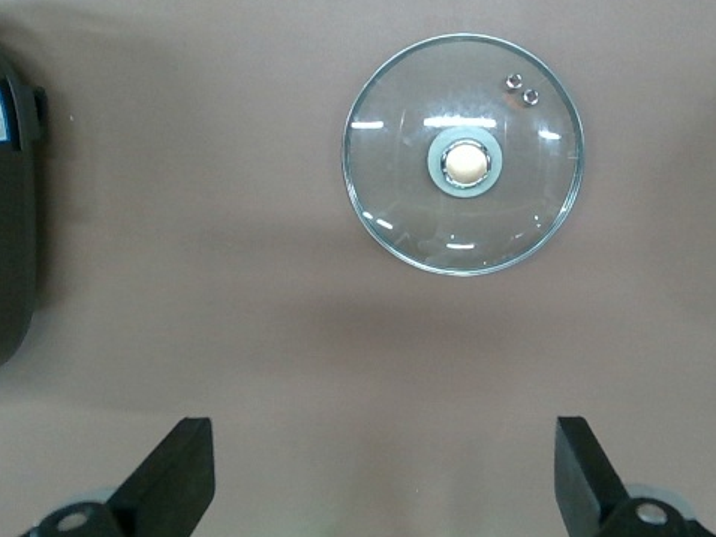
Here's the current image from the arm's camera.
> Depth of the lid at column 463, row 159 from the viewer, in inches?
The lid at column 463, row 159 sits about 22.2 inches away.
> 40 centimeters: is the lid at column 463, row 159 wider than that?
no
